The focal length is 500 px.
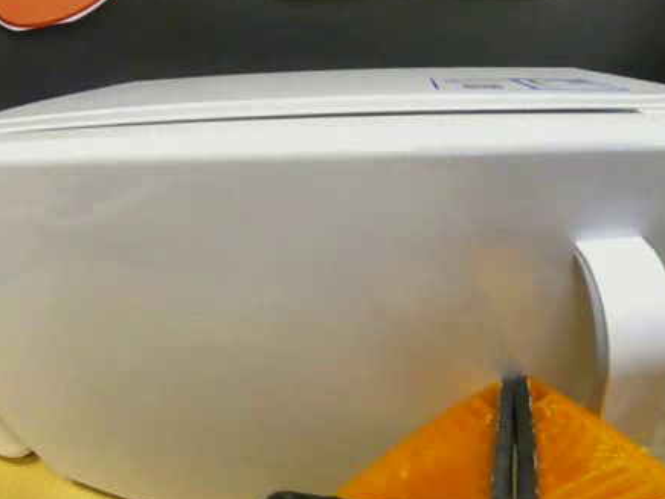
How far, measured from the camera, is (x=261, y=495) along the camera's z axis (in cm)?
18.6

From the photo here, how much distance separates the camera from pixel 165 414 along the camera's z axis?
0.167 m

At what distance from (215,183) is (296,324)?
1.90 inches

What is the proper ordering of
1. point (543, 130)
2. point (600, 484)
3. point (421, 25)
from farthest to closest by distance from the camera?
point (421, 25)
point (543, 130)
point (600, 484)

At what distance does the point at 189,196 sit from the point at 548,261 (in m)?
0.098

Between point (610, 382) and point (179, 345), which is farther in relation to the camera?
point (179, 345)

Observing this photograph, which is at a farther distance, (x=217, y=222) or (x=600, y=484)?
(x=217, y=222)

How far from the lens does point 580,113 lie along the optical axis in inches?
4.79

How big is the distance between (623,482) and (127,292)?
141 mm

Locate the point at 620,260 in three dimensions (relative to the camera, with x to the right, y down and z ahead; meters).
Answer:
(0.075, 0.005, 0.113)

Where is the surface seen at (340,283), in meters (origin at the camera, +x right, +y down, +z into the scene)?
(0.002, 0.010, 0.131)

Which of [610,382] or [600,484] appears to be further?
[610,382]

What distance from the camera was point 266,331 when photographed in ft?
0.465

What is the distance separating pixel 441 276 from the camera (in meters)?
0.127

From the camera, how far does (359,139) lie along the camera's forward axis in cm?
11.6

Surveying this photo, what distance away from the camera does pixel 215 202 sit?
125 millimetres

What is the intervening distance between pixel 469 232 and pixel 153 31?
0.522 meters

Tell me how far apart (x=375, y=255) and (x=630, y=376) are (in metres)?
0.077

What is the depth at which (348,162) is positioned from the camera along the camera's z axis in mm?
116

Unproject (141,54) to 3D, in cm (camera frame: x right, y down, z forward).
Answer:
(-24.4, -23.0, 50.1)

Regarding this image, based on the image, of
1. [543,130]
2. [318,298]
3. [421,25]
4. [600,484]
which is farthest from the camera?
[421,25]

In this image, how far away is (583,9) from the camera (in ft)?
1.474

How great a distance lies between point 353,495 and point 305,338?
0.183ft
